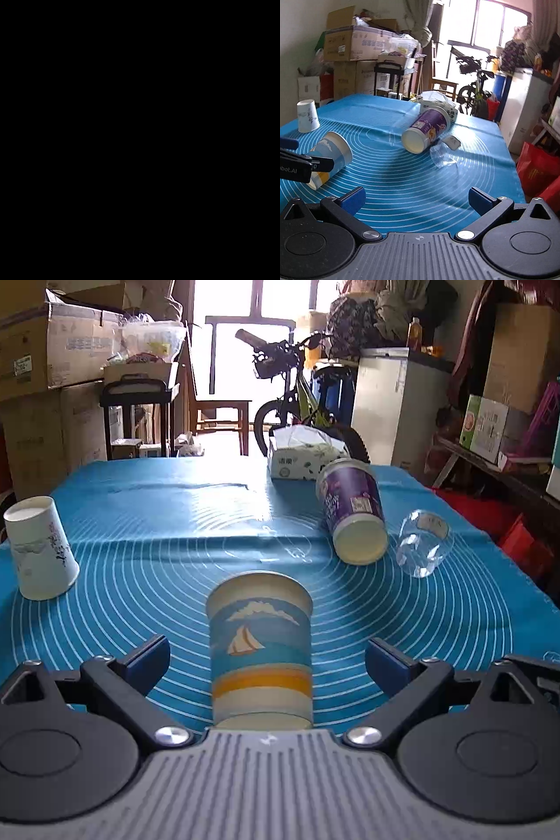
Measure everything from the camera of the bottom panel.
Judging from the image, the tissue pack at x=304, y=457 is about 137 millimeters long.
In camera coordinates, the sailboat cup at x=263, y=648 has a depth of 153 millimeters.
The tissue pack at x=304, y=457 lies at roughly 515 millimeters from the camera.
